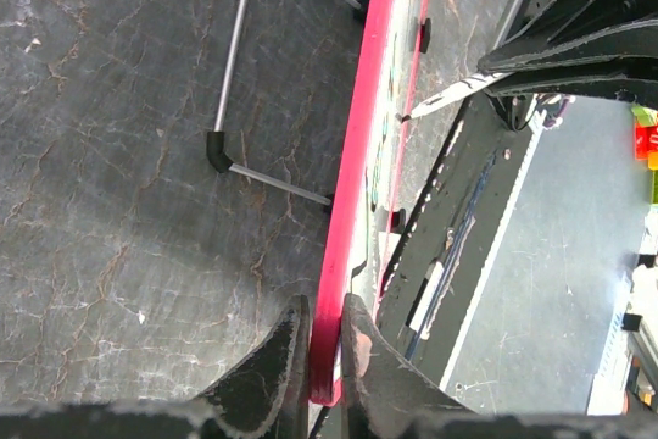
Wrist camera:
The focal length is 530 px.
Q1. Give me the side offset to the white marker, measured from the fingertips. (in cm) Use signs: + is right.
A1. 9.1

Q2. How far ahead of the fingertips is the white marker, measured along the gripper's pointing direction? (in cm)
A2. 19.5

